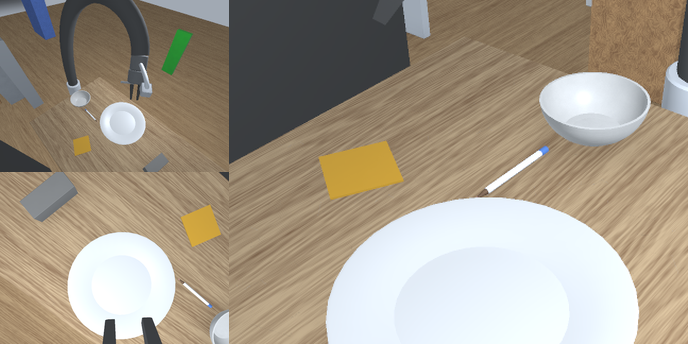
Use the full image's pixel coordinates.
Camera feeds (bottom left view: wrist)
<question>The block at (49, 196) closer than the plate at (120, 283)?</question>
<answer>yes</answer>
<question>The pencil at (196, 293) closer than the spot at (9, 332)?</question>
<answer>yes</answer>
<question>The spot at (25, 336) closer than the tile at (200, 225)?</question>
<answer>no</answer>
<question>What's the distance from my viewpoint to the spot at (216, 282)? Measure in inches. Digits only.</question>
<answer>16.2</answer>
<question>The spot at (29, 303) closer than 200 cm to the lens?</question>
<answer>yes</answer>
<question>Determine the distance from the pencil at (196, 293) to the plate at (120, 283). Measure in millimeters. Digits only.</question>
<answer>191</answer>
